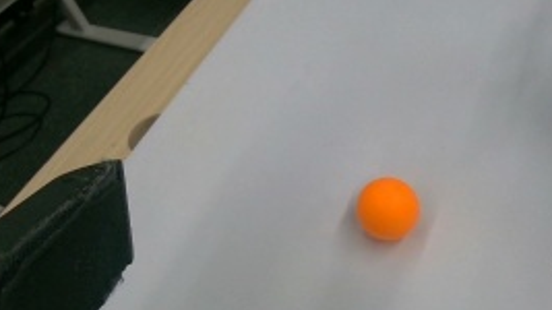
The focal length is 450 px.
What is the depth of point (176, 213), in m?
0.340
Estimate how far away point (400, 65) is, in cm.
39.9
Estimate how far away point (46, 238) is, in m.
0.061
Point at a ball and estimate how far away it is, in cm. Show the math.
Pixel: (389, 209)
Edge pixels: (365, 232), (410, 186)
Size in pixels = sqrt((410 - 365)**2 + (232 - 186)**2) = 64 px
Physical size ~ 4.0 cm
Depth = focal length * physical size / size in pixels = 450 * 4.0 / 64 = 28.1 cm
